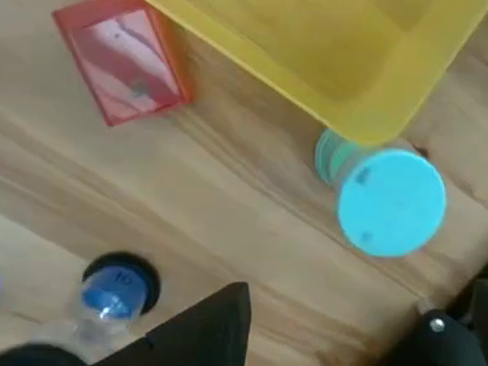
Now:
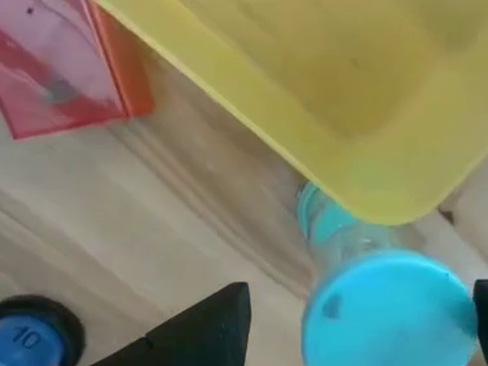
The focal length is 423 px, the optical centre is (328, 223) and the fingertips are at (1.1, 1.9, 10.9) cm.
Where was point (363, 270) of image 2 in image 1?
[374, 160]
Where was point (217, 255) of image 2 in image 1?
[255, 205]
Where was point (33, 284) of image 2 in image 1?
[118, 243]
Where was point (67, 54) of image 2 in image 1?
[142, 61]
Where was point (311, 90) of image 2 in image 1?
[311, 68]
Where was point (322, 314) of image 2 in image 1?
[354, 181]
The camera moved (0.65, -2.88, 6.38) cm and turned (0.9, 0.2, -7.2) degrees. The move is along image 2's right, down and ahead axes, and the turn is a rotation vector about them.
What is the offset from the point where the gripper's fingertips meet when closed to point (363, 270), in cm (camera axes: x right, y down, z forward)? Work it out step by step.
Same point in image 1: (374, 160)
Lens distortion: small
Corrected for the turn = (374, 160) rotated by (-0.9, -0.2, 7.2) degrees = (380, 173)
Parallax in y = 173 − 270 = -97 px
Pixels from centre = 173 − 223 = -50 px
Depth = (focal length × move down − pixels from centre × move ahead) / parallax = (423 × (-2.88) − (-50) × 6.38) / (-97) = (-1218.24 − (-319)) / (-97) = -899.24 / (-97) = 9.3 cm
Right of the camera = (x − centre x) × depth / focal length = (363 − 328) × 9.3 / 423 = 0.8 cm
Down from the camera = (y − centre y) × depth / focal length = (270 − 223) × 9.3 / 423 = 1.0 cm
From the fingertips = (right, down, depth) − fingertips = (0.8, 1.0, 9.3) − (1.1, 1.9, 10.9) = (-0.3, -0.9, -1.6) cm
Is that point where the fingertips would close? maybe
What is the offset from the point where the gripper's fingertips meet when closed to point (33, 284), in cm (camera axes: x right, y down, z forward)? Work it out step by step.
Same point in image 1: (118, 243)
Lens distortion: small
Corrected for the turn = (118, 243) rotated by (-0.9, -0.2, 7.2) degrees = (115, 223)
Parallax in x = 115 − 33 = 82 px
Pixels from centre = 115 − 328 = -213 px
Depth = (focal length × move right − pixels from centre × move ahead) / parallax = (423 × 0.65 − (-213) × 6.38) / 82 = (274.95 − (-1358.94)) / 82 = 1633.89 / 82 = 19.9 cm
Right of the camera ≈ -14.1 cm
Down from the camera ≈ 2.9 cm
From the fingertips = (right, down, depth) − fingertips = (-14.1, 2.9, 19.9) − (1.1, 1.9, 10.9) = (-15.2, 1.0, 9.0) cm
Is that point where the fingertips would close? no
